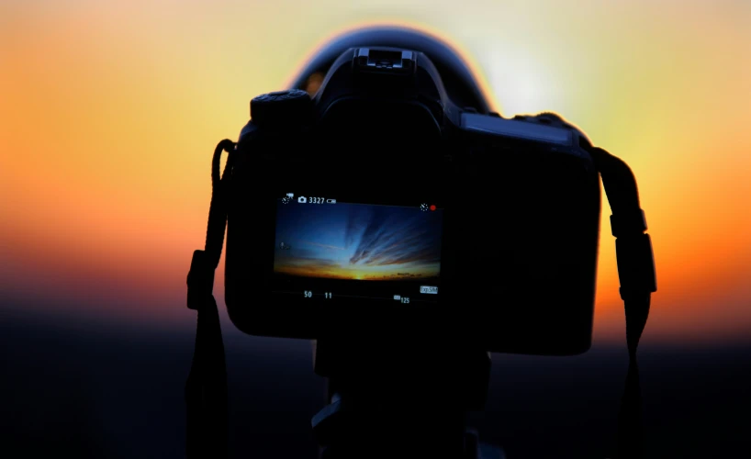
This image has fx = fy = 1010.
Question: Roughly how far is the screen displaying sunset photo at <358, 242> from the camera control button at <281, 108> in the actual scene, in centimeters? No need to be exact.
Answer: 6 centimeters

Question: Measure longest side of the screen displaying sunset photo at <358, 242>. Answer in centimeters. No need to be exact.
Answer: Somewhere around 6 centimeters.

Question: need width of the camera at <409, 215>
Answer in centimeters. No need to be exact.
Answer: 14 centimeters wide.

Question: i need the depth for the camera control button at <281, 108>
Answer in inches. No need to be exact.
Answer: I'd say 15 inches.

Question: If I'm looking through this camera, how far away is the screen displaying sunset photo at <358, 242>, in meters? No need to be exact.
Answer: Estimated at 0.39 meters.

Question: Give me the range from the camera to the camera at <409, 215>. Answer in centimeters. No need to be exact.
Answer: I'd estimate 38 centimeters.

